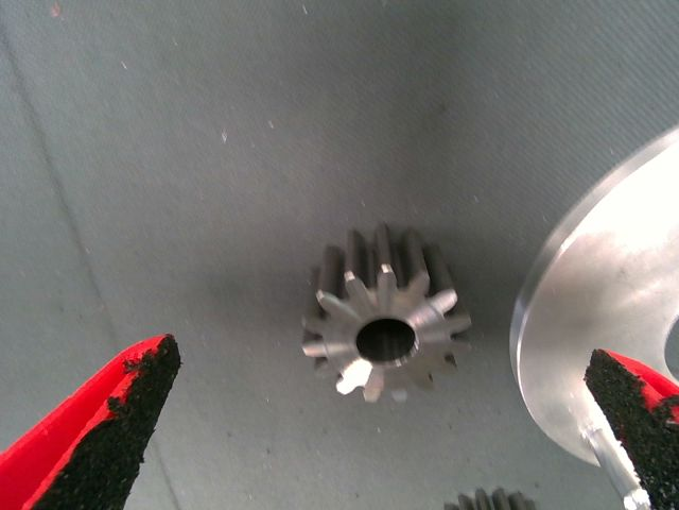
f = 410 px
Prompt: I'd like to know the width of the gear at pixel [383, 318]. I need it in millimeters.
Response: 42 millimeters

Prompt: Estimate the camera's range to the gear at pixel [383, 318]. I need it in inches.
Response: 3.9 inches

